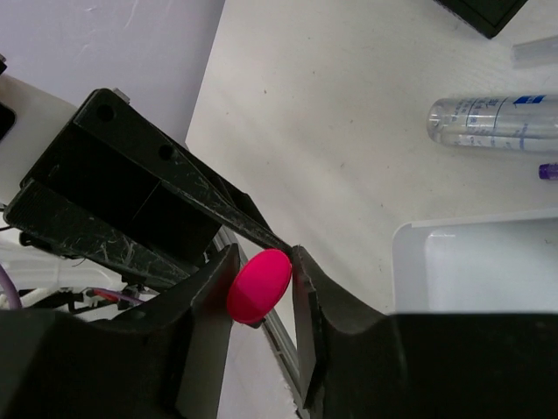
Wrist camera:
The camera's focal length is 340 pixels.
Prompt: Tell me how much more distant the spot at column 113, row 73 is than the spot at column 517, row 68. Give it in metres.
Response: 0.419 m

Prompt: I'd like to know which is nearer the camera: the spot at column 223, row 196 or the spot at column 325, row 83.
Response: the spot at column 223, row 196

Prompt: what is distance between the spot at column 69, row 264 and the spot at column 118, row 34
Give it in metres.
Response: 0.420 m

Prompt: Along the viewing direction, how far away is the spot at column 118, row 34? Give it in metres.
Response: 0.611 m

Prompt: Can you tell me whether the spot at column 69, row 264 or the spot at column 193, row 145 is closer to the camera?
Response: the spot at column 69, row 264

Prompt: How far is the spot at column 325, row 83 to the spot at column 193, row 145? Give it in metres.
Response: 0.410 m

